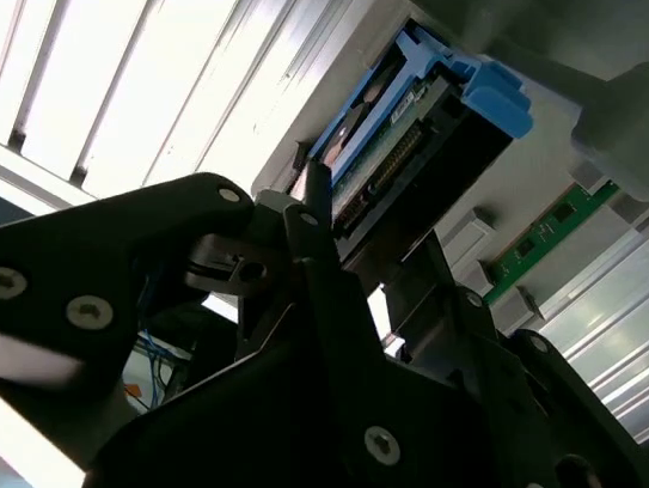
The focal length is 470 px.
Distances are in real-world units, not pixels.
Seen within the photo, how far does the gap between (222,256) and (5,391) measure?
5.0 cm

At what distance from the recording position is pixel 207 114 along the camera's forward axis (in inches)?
10.81

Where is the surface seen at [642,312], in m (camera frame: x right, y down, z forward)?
(0.225, 0.049, 0.329)

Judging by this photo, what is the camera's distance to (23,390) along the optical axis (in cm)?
6.5

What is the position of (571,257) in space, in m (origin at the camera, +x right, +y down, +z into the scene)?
(0.159, 0.009, 0.300)

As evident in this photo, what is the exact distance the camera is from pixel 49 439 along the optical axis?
0.203 ft

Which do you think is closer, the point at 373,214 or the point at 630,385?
the point at 373,214

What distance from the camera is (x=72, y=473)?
0.200ft

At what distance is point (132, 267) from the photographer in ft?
0.263

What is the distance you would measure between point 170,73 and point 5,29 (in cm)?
9.0

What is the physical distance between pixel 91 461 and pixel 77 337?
1.6cm

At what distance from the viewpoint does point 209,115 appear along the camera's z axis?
27.5 centimetres

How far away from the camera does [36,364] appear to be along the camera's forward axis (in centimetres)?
6.2

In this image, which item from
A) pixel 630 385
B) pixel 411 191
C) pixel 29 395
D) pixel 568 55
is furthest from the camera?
pixel 630 385

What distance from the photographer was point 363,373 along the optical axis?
3.01 inches

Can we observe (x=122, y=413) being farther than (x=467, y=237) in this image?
No

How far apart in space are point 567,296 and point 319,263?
0.929 ft

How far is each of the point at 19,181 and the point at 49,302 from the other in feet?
0.940

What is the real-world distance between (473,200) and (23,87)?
0.271 meters

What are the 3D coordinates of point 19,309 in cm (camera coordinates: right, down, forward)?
(-4.2, 0.9, 6.4)

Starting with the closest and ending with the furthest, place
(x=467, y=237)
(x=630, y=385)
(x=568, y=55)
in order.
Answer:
(x=568, y=55), (x=467, y=237), (x=630, y=385)

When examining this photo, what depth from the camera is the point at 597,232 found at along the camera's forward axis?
291 mm

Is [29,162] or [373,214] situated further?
[29,162]
